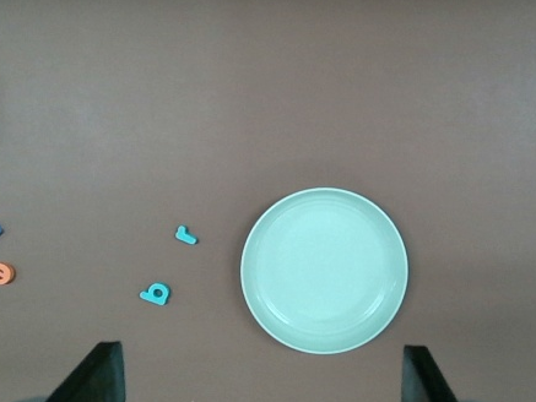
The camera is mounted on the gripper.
Prompt: How wide must the gripper open to fit around the pale green plate? Roughly is fine.
Response: Just about 8 inches.

